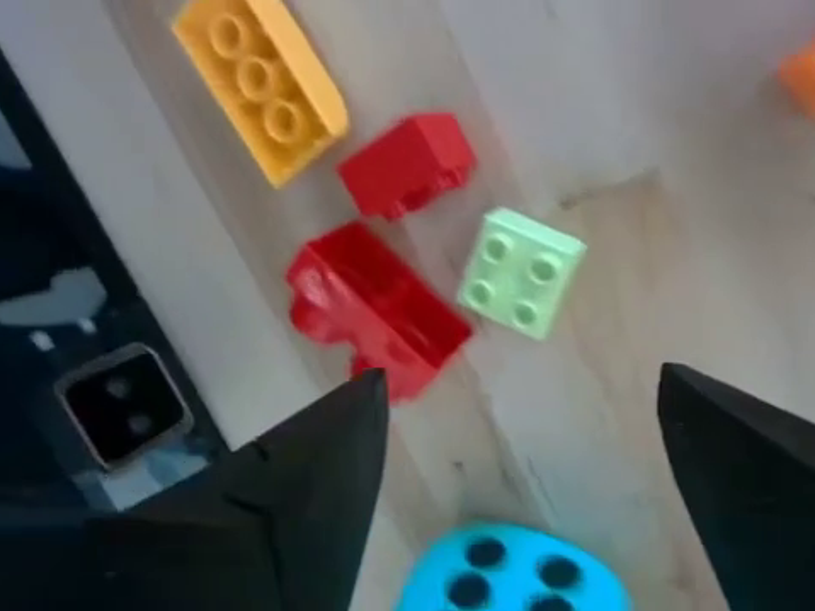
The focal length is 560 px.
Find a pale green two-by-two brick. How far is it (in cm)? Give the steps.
Location: (524, 261)
Edge pixels: (496, 321), (540, 223)
Apparent size = √((540 - 496)² + (321 - 223)²) = 107 px
Actual size ≈ 3.5 cm
Depth = focal length · actual size / apparent size = 560 · 3.5 / 107 = 18.3 cm
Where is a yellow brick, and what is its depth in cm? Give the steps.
Location: (240, 36)
Edge pixels: (219, 104), (310, 47)
Apparent size = √((310 - 219)² + (104 - 47)²) = 107 px
Actual size ≈ 3.6 cm
Depth = focal length · actual size / apparent size = 560 · 3.6 / 107 = 18.8 cm
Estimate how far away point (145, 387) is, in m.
0.243
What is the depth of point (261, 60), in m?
0.178
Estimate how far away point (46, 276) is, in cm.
24.5
